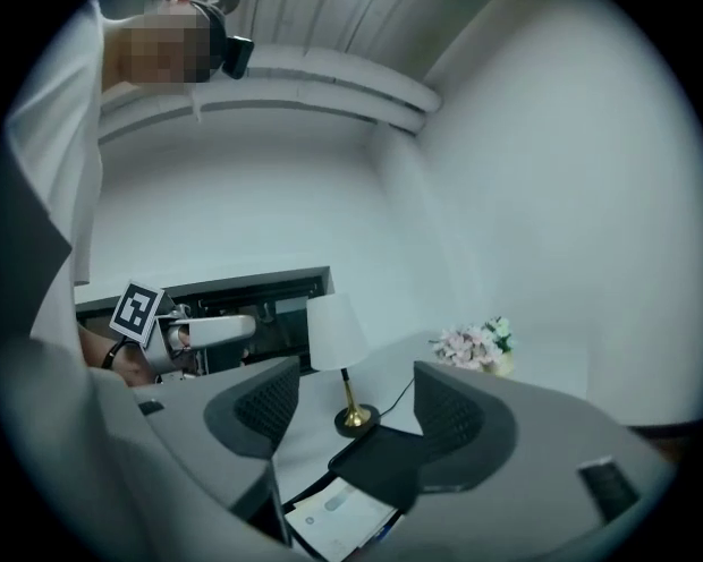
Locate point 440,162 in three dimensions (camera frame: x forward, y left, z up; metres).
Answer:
(0.951, -0.610, 0.811)

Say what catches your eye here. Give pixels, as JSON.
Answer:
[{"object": "tray", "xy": [379, 453]}, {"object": "white packet", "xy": [331, 517]}]

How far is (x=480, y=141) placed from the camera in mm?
666

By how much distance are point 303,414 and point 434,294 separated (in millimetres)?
954

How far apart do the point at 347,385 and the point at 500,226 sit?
104.1 centimetres

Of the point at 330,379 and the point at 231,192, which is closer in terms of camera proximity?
the point at 330,379

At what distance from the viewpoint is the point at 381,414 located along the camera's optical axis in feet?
1.349

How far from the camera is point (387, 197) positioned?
1.282 meters

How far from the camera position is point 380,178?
129.5cm

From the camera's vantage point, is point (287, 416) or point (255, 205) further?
point (255, 205)

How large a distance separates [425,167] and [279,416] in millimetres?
1405

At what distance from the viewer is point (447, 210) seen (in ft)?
3.214

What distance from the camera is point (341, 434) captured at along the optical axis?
0.356 m

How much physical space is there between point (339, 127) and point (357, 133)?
17.7cm

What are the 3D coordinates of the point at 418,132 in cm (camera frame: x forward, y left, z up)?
(101.9, -52.2, 115.5)

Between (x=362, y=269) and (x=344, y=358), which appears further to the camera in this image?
(x=362, y=269)

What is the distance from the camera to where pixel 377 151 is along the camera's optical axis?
1.244 meters

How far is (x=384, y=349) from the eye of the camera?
1.029m
